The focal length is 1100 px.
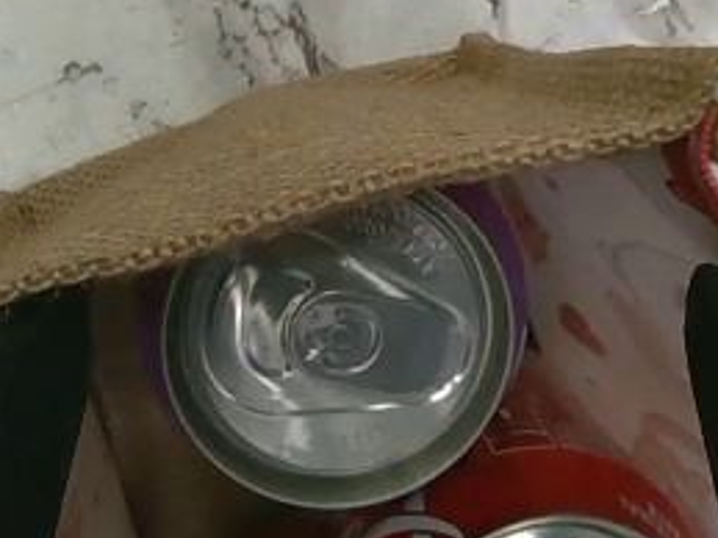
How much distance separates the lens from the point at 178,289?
0.535ft

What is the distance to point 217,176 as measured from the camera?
0.157 meters

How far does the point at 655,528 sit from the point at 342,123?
0.280ft

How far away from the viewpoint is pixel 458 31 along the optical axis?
0.900 feet

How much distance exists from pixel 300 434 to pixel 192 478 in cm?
12.5

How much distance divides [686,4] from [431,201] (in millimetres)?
150

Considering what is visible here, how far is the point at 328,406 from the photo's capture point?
0.551 ft

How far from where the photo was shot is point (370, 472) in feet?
0.558

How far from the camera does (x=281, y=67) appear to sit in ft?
0.898

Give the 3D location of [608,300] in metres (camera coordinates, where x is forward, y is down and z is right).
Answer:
(0.225, 0.006, 0.052)

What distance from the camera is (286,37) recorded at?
272 mm

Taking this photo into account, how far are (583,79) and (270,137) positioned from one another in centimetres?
5.2

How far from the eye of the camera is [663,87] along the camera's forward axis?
0.455 ft

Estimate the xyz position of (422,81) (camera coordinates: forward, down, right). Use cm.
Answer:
(23.2, -4.0, 1.4)

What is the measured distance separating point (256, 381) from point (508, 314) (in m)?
0.039

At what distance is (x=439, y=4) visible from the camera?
0.896ft

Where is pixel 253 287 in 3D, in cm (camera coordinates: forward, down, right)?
(16.3, 0.2, -1.5)

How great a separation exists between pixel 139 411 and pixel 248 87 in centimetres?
8.5
